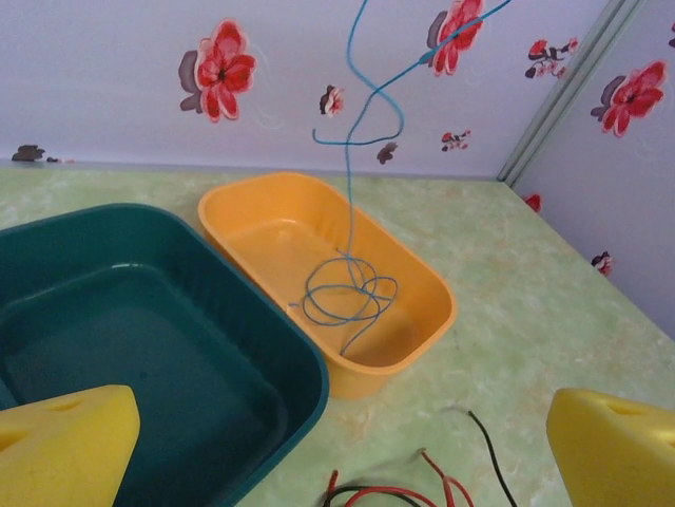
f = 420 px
Is a teal tray visible? -> Yes
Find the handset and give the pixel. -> Not in frame
